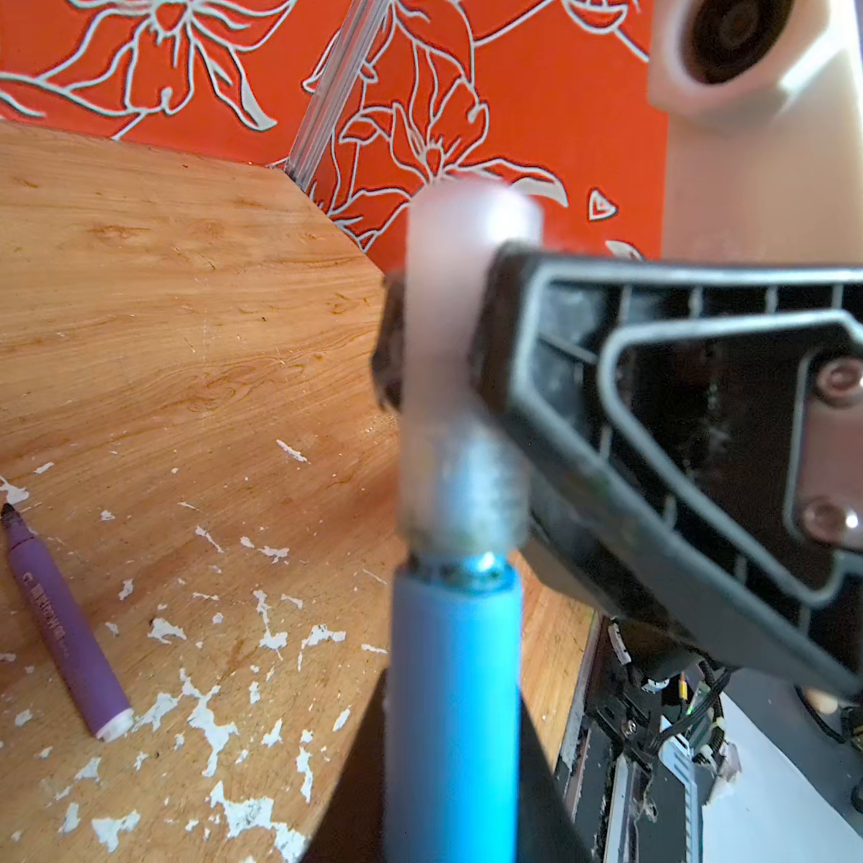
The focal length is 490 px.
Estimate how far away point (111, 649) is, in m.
0.240
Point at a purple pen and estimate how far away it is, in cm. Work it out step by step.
Location: (103, 705)
Opposite edges: (2, 508), (120, 736)
Size in pixels = sqrt((120 - 2)^2 + (736 - 508)^2) = 257 px
Physical size ≈ 12.1 cm
Depth = focal length * physical size / size in pixels = 490 * 12.1 / 257 = 23.1 cm
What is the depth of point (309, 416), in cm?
43.3
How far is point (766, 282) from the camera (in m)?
0.067
